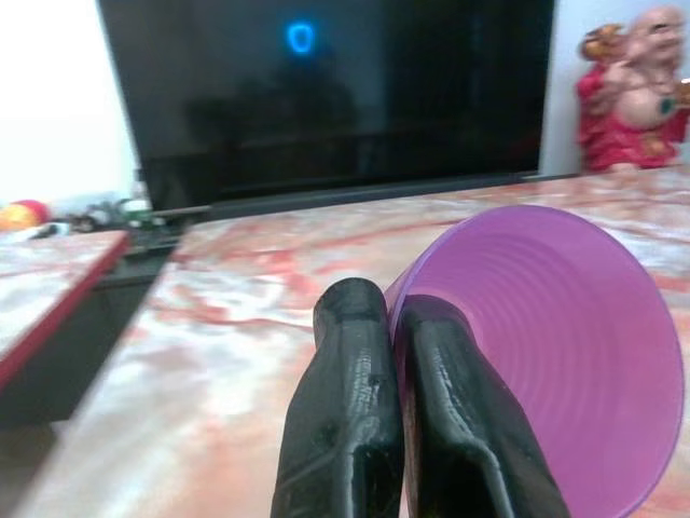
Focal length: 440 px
camera distance difference point <115, 39> vs point <286, 247> ... 36.3 cm
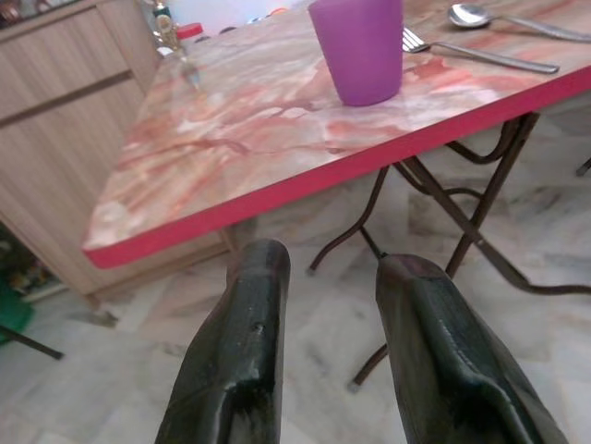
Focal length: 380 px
camera distance difference point <44, 257> vs the fork at <480, 55> ... 89.8 cm
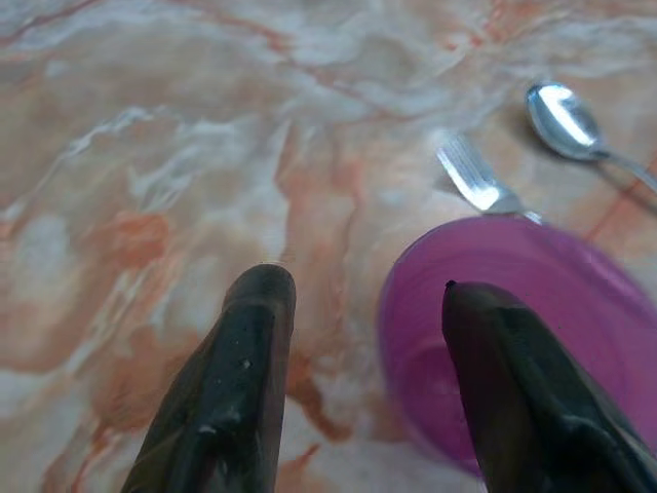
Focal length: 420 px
camera distance difference point <323, 48> vs point <310, 197> ... 8.0 cm
